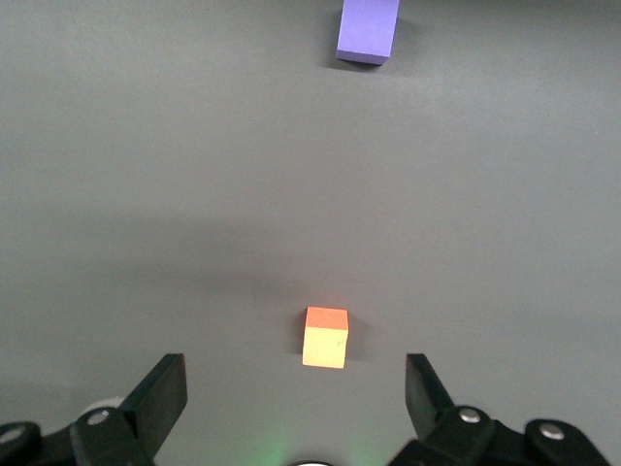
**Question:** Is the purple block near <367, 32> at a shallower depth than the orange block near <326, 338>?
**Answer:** Yes.

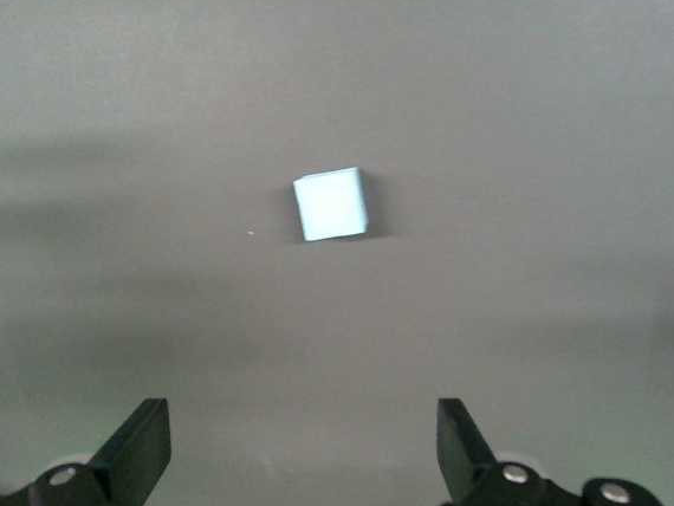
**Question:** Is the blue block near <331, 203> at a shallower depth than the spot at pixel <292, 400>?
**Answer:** Yes.

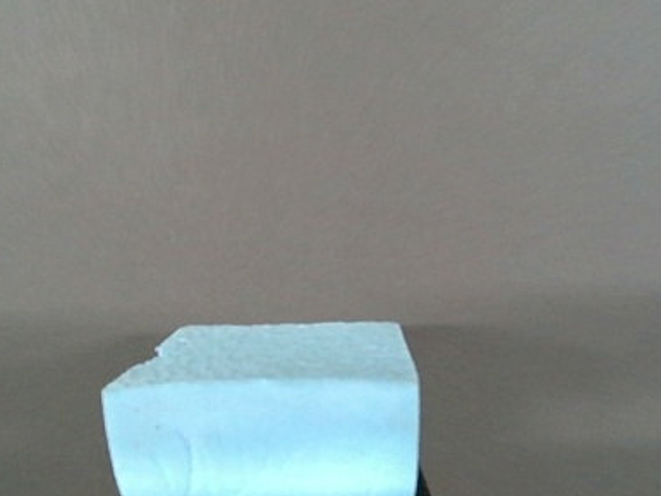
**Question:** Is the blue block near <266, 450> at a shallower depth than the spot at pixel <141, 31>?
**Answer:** Yes.

